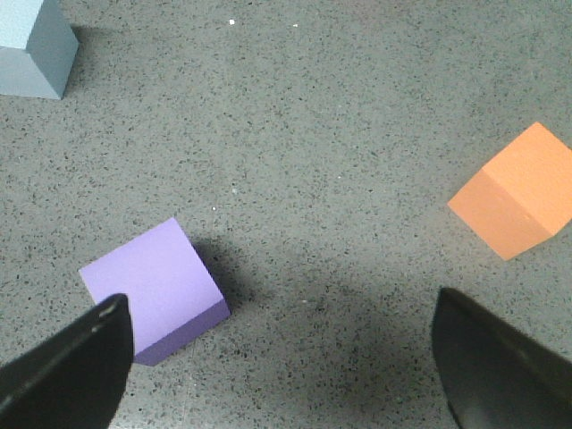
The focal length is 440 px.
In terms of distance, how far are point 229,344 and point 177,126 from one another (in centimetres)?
17.7

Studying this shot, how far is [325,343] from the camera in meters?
0.301

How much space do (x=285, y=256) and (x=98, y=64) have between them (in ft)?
0.757

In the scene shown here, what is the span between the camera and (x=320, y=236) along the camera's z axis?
0.330m

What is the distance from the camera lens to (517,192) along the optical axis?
0.937 ft

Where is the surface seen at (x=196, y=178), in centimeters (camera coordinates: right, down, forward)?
(-6.8, -2.0, 34.3)

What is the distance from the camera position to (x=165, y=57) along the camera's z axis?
386mm

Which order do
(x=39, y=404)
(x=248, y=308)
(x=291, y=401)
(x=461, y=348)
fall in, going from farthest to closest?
(x=248, y=308)
(x=291, y=401)
(x=461, y=348)
(x=39, y=404)

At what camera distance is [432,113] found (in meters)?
0.378

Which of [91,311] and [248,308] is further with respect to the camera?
[248,308]

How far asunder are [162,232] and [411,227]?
0.186 m

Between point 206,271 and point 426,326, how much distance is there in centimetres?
16.1

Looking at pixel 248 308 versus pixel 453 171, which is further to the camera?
pixel 453 171

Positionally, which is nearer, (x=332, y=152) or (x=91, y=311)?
(x=91, y=311)

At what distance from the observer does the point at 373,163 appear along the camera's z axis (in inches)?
14.05

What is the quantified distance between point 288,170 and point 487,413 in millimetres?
271

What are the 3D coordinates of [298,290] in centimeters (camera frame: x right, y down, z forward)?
(1.1, 6.2, 31.3)

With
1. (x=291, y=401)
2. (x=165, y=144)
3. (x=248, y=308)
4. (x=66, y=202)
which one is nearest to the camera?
(x=291, y=401)

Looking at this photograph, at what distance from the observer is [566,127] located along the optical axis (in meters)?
0.380

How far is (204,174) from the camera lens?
0.345 m

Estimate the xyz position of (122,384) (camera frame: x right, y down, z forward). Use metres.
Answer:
(-0.040, 0.045, 0.110)

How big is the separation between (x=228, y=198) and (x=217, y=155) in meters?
0.039

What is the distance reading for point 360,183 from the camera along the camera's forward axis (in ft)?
1.145
